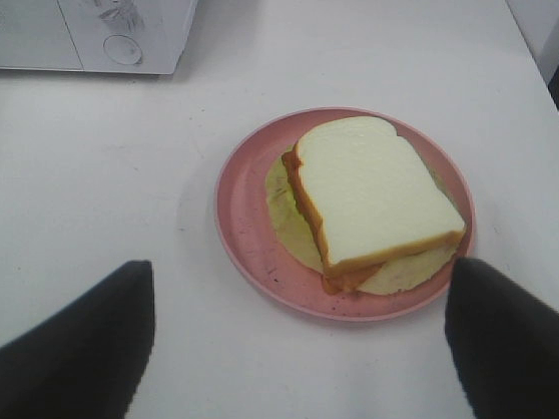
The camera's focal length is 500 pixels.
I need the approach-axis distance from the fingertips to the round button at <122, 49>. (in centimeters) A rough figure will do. 40 centimetres
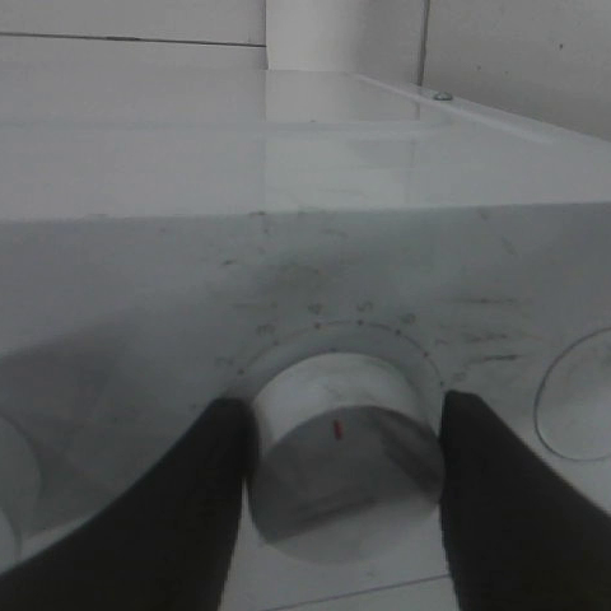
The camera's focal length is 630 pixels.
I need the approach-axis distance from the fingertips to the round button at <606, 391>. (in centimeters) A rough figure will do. 2 centimetres
